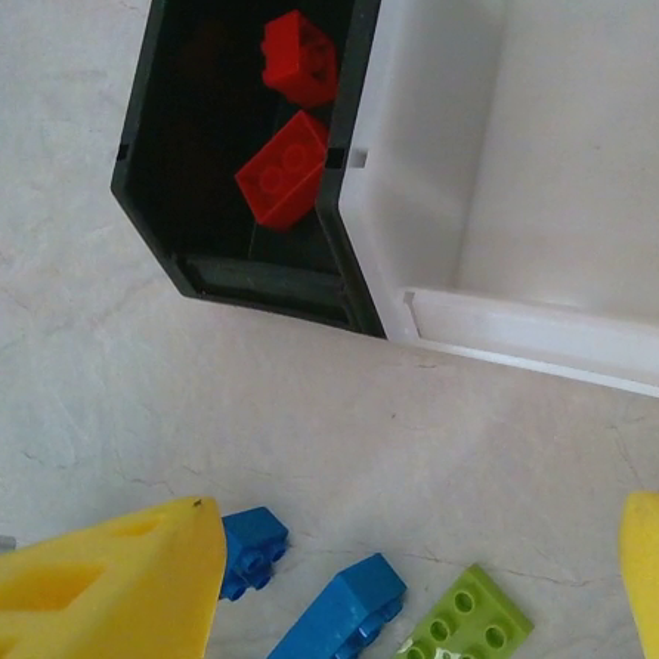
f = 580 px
Which way the black bin at column 260, row 282 moves to reach the white bin at column 550, row 336, left or right in the image: right.
The sideways direction that takes the gripper away from the green plate at column 464, row 622 is left.
The green plate at column 464, row 622 is the target; the vertical direction the white bin at column 550, row 336 needs to travel in the image is down.
Sliding the green plate at column 464, row 622 over to the black bin at column 260, row 282 would move it in the image in this vertical direction: up.
